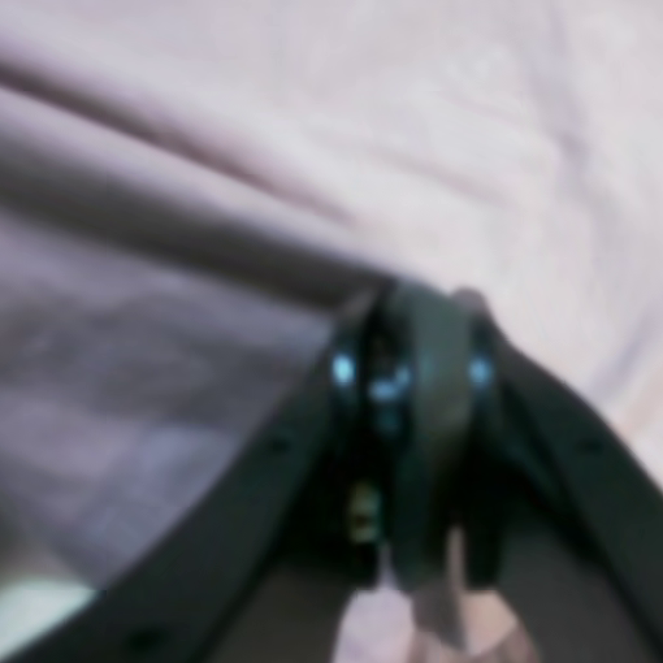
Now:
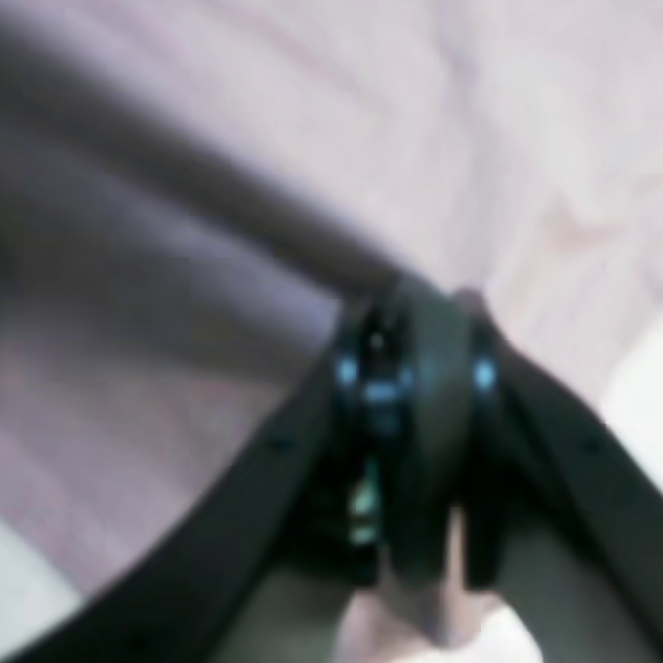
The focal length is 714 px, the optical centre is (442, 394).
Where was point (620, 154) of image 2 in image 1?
out of view
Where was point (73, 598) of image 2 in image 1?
out of view
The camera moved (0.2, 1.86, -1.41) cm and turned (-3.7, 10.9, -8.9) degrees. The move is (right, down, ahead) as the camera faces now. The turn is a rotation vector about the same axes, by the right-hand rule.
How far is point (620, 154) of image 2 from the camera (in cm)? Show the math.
In image 1: out of view, so can't triangulate
Depth by eye: about 22.3 cm
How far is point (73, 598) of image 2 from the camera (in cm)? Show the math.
In image 1: out of view, so can't triangulate
Depth by eye: about 17.0 cm
